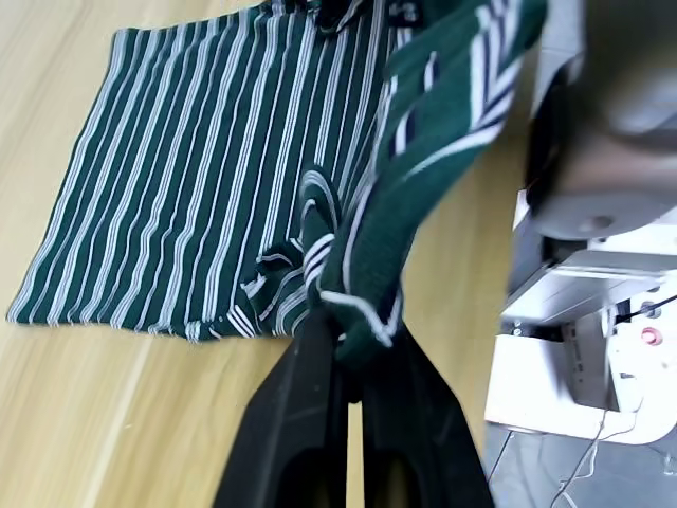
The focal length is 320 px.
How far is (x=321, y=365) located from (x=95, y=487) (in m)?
0.256

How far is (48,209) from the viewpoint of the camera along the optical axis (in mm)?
304

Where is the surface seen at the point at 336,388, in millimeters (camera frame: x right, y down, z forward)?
(-1, 23, 64)

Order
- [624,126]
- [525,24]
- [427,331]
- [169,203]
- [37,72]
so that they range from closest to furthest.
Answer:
1. [525,24]
2. [624,126]
3. [427,331]
4. [169,203]
5. [37,72]

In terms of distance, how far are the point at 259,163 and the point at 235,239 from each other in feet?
0.220

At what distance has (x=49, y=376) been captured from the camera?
249 mm

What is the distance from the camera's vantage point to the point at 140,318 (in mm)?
243

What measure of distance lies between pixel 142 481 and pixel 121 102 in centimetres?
34.1

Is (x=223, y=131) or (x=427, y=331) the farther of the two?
(x=223, y=131)

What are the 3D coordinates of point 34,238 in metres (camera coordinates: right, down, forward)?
(-0.289, -0.034, 0.297)

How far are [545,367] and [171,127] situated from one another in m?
0.842

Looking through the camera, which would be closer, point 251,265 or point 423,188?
point 423,188

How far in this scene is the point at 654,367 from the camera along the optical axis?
0.695 m

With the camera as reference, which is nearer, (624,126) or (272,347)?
(624,126)

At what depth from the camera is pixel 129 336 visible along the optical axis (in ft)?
0.798

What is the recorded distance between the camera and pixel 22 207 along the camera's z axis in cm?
31.3

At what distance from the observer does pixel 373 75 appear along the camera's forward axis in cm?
25.7

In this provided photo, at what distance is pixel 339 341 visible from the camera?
0.071 m

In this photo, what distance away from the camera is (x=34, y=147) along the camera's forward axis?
336 millimetres

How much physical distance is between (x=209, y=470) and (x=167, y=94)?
326 mm

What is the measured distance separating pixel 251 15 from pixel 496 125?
0.348m

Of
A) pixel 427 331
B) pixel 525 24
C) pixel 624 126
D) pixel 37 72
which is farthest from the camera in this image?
pixel 37 72

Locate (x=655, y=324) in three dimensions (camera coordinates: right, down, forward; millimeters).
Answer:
(697, 111, 711)
